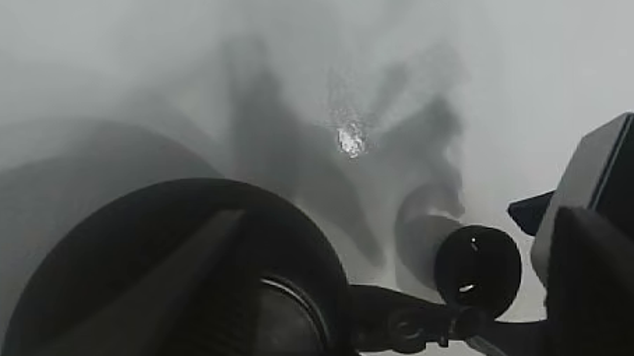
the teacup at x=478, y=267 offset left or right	Right by 46 mm.
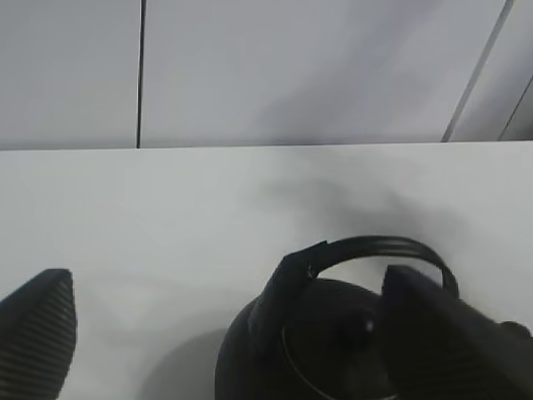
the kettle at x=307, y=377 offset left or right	Right by 41 mm.
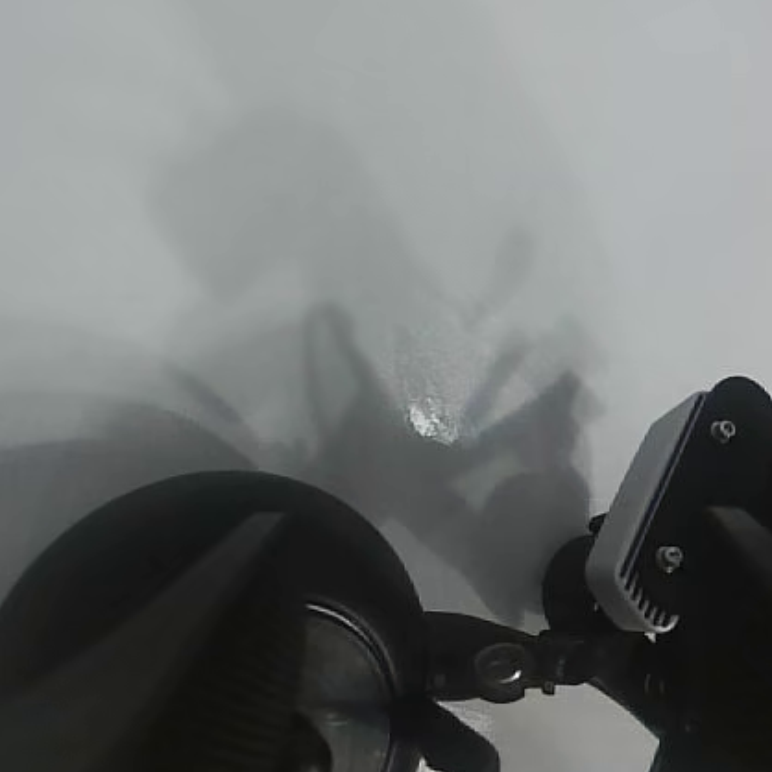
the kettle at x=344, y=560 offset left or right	Left by 42 mm.
